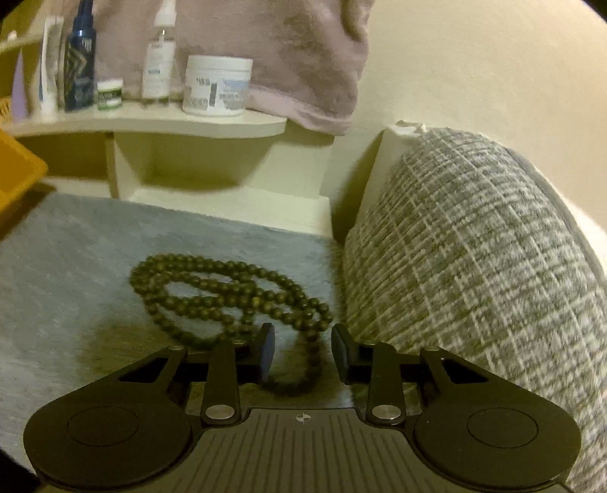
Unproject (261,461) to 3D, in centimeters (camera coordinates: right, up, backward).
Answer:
(-0.7, -3.6, -4.2)

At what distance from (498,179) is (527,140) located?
31.2cm

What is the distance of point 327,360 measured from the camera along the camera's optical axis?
0.173 m

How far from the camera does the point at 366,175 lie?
35.5 cm

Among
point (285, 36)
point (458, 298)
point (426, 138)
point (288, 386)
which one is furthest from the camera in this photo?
point (285, 36)

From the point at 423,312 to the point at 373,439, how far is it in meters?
0.099

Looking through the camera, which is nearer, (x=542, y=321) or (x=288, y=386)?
(x=542, y=321)

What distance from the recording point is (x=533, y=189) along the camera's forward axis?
4.74 inches

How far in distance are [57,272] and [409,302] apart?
260 millimetres

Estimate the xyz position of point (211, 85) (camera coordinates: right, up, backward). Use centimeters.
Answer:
(-7.7, 15.0, -19.8)

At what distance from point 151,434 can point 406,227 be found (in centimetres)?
16.5

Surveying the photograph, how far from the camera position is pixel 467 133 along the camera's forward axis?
16.9cm

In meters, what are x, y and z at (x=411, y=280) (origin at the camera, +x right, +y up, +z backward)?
(0.061, -0.010, -0.148)

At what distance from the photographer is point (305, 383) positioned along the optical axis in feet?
0.518

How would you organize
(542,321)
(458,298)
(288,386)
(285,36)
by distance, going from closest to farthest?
(542,321), (458,298), (288,386), (285,36)

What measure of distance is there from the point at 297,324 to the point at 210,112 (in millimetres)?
190

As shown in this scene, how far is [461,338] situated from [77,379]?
0.209 meters

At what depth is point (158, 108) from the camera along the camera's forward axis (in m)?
0.227

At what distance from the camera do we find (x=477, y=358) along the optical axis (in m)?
0.100

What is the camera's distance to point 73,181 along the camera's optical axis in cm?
27.8

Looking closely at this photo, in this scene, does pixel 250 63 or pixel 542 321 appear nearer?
pixel 542 321

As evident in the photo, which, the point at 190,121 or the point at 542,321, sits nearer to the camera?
the point at 542,321

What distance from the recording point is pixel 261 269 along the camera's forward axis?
0.705 ft
